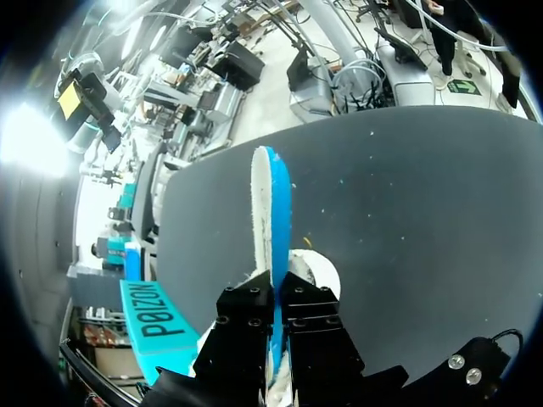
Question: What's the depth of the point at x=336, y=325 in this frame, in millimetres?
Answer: 64 millimetres

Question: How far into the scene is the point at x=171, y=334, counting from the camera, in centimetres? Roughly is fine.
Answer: 27 centimetres

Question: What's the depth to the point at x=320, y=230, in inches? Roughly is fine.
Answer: 7 inches

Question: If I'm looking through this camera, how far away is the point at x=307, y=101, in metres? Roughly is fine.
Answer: 0.81 metres

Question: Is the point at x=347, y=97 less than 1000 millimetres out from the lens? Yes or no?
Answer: yes

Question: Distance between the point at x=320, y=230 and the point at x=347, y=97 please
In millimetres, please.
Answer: 867 millimetres

